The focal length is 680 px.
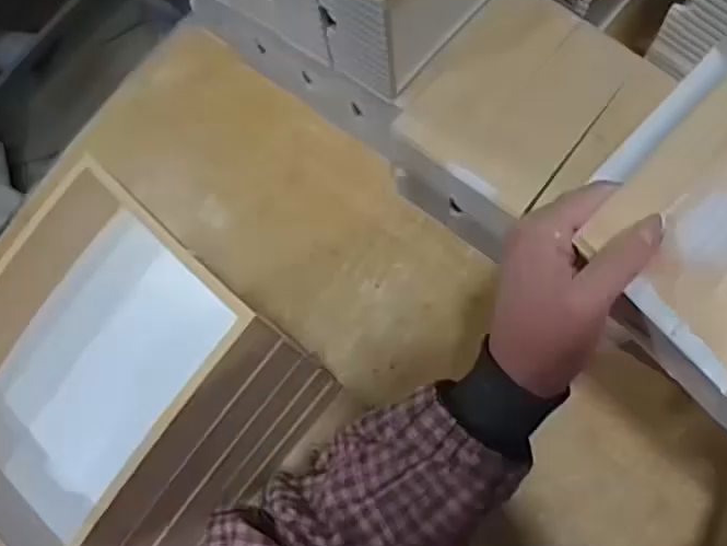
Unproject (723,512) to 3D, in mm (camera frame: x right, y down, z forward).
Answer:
(329, 226, 535)

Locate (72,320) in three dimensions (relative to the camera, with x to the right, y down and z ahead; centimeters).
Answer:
(-18.0, 2.7, 38.6)

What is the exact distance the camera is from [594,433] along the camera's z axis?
574 millimetres

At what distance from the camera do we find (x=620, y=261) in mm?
259

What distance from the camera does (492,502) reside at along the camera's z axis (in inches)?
11.69

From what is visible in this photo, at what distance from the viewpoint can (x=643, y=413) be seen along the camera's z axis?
57.4cm

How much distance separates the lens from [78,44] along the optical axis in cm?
147.4

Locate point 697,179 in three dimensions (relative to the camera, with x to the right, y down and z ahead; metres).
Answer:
(0.147, -0.043, 0.271)

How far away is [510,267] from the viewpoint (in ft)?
0.970

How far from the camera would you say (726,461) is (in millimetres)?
546

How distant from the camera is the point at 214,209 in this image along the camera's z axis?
0.656m

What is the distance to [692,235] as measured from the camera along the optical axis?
273 millimetres
